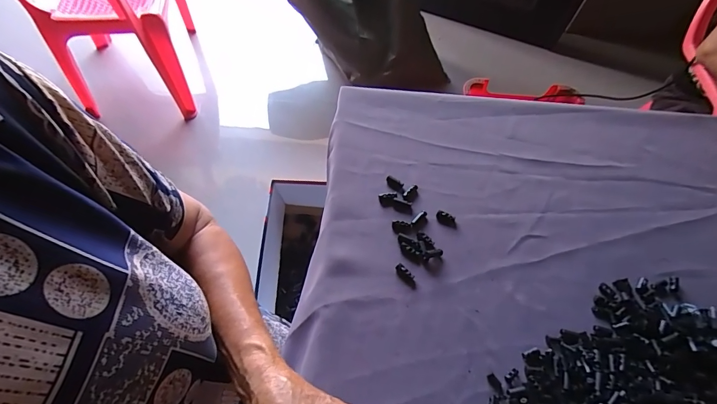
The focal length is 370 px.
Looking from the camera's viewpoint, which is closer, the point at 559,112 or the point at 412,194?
the point at 412,194

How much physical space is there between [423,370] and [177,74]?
1.104 metres

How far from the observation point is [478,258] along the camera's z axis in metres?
0.455

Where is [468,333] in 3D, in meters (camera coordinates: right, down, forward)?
(0.123, 0.147, 0.411)

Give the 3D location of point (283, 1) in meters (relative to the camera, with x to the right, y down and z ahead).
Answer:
(-0.334, -0.897, 1.648)

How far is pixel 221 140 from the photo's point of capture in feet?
6.165

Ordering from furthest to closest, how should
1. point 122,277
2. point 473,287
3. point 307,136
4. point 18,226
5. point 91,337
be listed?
point 307,136, point 473,287, point 122,277, point 91,337, point 18,226

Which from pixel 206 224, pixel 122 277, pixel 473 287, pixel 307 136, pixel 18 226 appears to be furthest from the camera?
pixel 307 136

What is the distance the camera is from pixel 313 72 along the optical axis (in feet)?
6.345

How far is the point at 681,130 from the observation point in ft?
1.904

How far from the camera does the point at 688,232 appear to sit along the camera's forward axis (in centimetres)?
48.9

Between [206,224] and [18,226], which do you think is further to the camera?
[206,224]

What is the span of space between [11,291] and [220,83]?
2.205m

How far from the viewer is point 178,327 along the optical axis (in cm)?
25.2

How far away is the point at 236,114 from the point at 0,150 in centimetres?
221.0

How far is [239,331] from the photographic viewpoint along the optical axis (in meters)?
0.302

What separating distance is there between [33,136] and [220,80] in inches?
84.47

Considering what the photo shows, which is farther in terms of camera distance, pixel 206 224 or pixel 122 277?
pixel 206 224

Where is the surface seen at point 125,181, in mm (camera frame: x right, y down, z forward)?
(-165, -15, 261)

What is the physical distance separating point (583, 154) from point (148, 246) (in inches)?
22.55

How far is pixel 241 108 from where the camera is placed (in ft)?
7.271

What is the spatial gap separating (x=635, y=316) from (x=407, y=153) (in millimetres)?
337

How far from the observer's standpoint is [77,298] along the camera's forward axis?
19.7 cm
